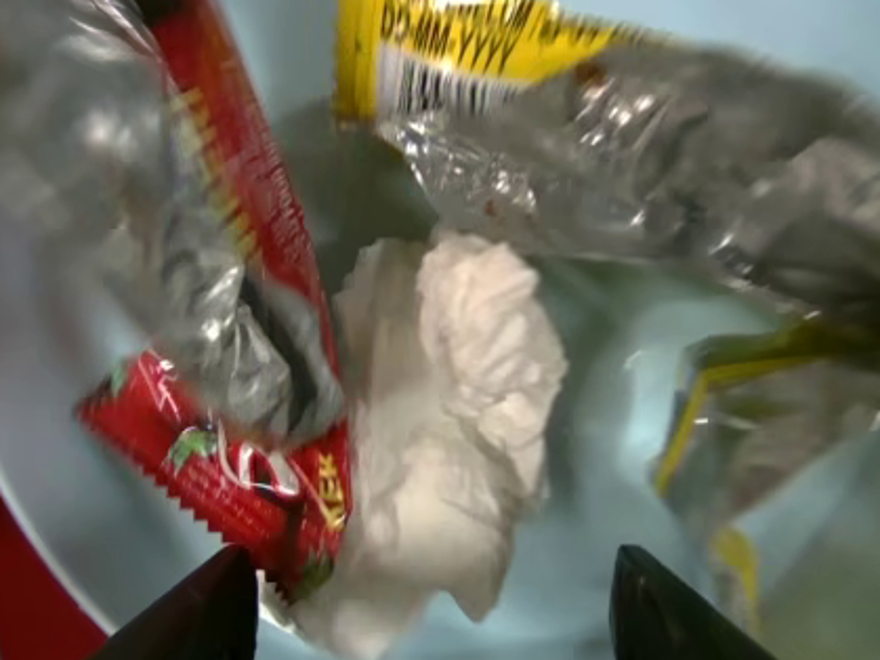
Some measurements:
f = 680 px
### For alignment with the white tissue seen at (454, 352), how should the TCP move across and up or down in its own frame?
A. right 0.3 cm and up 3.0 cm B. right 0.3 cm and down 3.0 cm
A. right 0.3 cm and up 3.0 cm

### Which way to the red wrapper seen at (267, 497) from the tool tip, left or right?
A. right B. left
B. left

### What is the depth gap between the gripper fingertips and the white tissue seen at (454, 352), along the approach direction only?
1.2 cm

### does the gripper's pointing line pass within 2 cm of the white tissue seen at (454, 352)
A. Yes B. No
B. No

